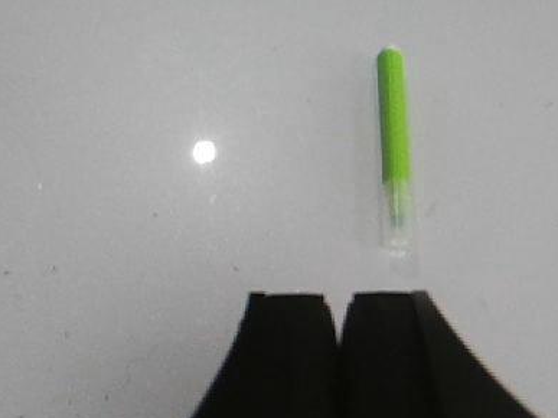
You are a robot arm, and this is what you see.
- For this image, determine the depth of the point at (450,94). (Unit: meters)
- 0.423 metres
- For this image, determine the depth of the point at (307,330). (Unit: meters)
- 0.107 metres
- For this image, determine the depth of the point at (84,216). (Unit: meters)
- 0.397 metres
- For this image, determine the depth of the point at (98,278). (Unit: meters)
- 0.380 metres
